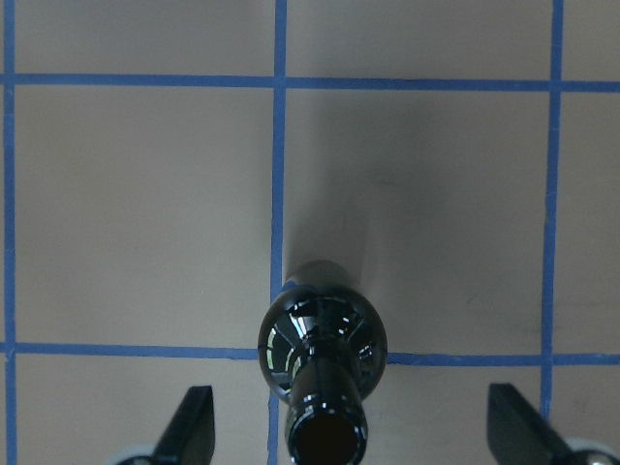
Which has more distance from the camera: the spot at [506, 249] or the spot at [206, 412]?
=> the spot at [506, 249]
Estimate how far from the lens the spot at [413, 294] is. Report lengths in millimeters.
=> 396 mm
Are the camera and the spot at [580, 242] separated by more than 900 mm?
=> no
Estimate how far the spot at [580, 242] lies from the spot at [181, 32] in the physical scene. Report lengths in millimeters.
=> 395 mm
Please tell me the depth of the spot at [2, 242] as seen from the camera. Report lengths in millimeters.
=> 396 mm
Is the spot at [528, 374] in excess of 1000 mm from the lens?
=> no
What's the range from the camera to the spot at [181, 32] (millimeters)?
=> 388 mm
